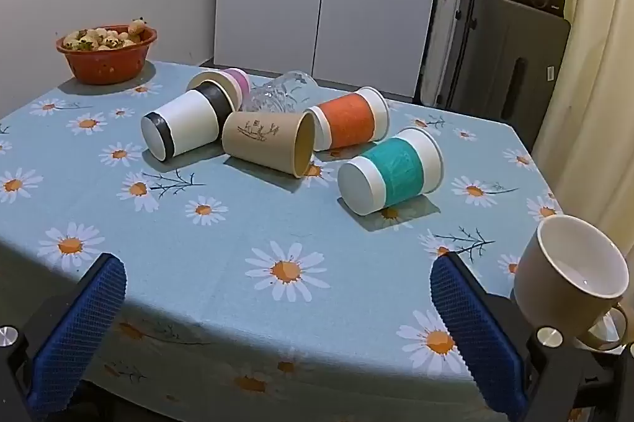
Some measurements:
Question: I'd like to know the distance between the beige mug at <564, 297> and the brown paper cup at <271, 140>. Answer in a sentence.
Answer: The Euclidean distance from the beige mug at <564, 297> to the brown paper cup at <271, 140> measures 30 cm.

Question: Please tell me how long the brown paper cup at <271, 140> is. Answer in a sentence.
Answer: The span of the brown paper cup at <271, 140> along its longest direction is 10 cm.

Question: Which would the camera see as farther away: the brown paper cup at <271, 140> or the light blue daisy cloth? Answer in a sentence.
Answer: Seen from the camera, of the brown paper cup at <271, 140> and the light blue daisy cloth the further one is the brown paper cup.

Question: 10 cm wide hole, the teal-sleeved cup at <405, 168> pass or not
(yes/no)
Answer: yes

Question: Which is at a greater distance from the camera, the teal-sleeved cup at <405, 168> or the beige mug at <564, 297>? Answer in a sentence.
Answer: For the teal-sleeved cup at <405, 168> versus the beige mug at <564, 297>, the deeper object is the teal-sleeved cup.

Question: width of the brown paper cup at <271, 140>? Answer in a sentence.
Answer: The width of the brown paper cup at <271, 140> is 6 cm.

